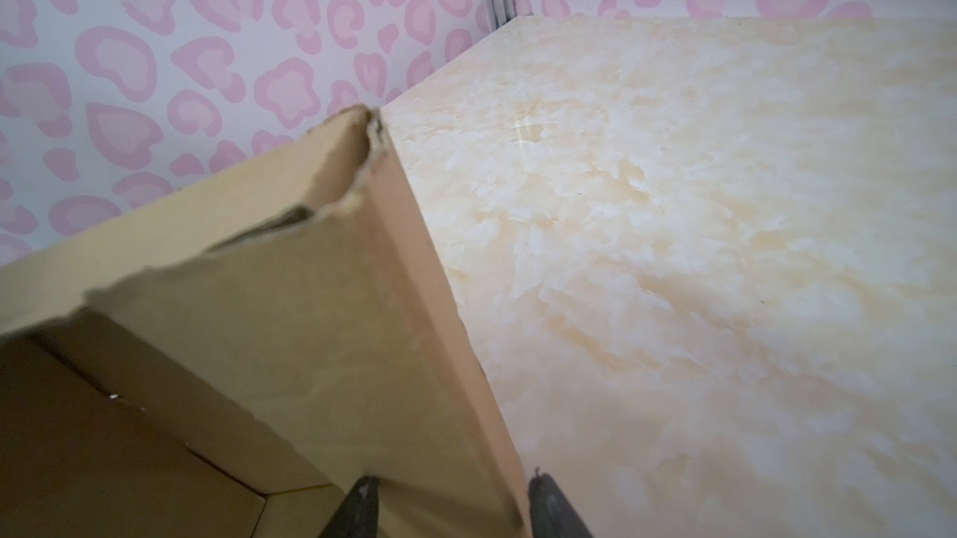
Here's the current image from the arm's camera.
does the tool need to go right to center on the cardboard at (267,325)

no

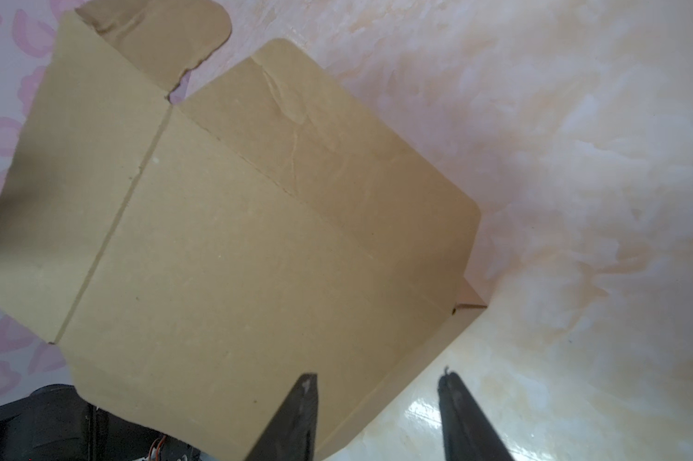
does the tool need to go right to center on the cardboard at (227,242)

no

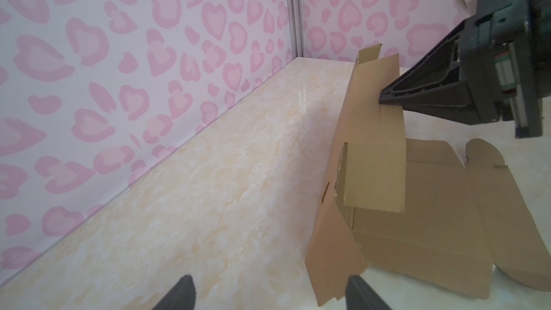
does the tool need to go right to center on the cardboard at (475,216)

yes

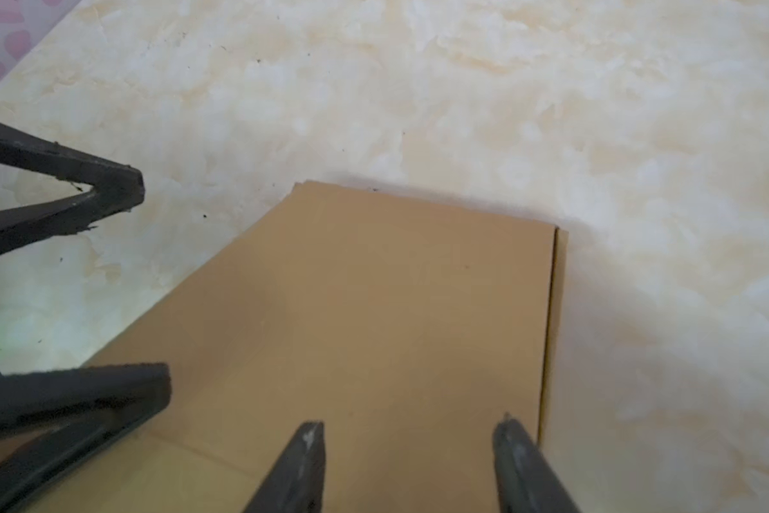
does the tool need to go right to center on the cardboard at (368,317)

no

